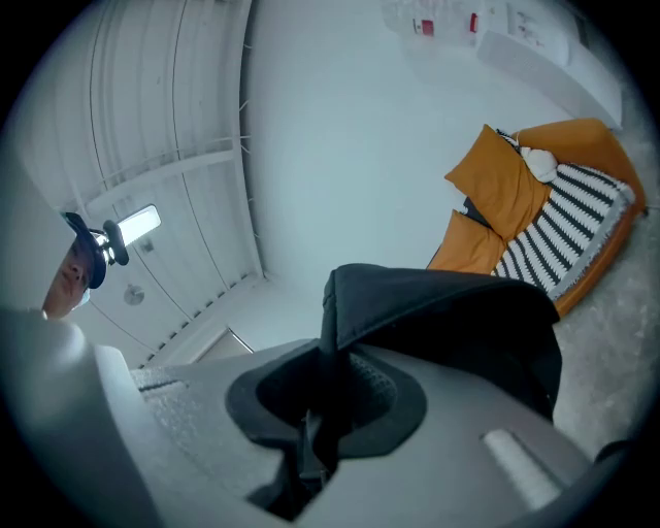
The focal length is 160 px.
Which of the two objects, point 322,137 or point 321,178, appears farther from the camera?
point 321,178

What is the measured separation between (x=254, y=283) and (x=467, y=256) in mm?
2852

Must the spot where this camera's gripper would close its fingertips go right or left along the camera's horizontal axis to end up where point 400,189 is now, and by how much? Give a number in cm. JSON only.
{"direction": "right", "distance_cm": 50.4}

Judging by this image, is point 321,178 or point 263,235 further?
point 263,235

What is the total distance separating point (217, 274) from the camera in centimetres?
200.9

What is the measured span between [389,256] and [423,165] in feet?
2.546

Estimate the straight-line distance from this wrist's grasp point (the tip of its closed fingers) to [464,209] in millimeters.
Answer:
1198

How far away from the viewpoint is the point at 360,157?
3.302ft

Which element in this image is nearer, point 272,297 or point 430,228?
point 430,228

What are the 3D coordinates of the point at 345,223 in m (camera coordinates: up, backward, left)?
(0.375, -1.393, -0.137)

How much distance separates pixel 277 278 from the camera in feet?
8.519

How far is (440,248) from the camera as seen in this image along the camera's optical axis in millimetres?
930

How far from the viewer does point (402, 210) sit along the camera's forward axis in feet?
3.524

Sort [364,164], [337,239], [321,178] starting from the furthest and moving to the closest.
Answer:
[337,239], [321,178], [364,164]

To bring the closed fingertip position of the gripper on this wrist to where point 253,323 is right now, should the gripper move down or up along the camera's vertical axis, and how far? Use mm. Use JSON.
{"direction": "down", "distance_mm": 867}

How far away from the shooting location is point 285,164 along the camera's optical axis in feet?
4.439

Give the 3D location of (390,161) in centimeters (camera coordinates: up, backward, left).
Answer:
(71.0, -92.3, -40.9)

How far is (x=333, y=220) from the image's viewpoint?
1.445 meters

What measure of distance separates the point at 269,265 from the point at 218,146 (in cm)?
186.2

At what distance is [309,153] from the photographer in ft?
3.848

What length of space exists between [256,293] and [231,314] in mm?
534

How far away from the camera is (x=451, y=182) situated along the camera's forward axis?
762 mm

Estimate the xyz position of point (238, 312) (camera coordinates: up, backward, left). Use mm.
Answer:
(-790, -2250, 1494)

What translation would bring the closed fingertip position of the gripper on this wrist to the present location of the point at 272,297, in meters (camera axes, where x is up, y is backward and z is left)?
(-0.507, -2.389, 0.971)

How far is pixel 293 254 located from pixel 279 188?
2.791 ft

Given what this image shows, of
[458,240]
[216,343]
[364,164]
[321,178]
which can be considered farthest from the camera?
[216,343]

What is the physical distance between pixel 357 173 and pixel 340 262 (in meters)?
0.912
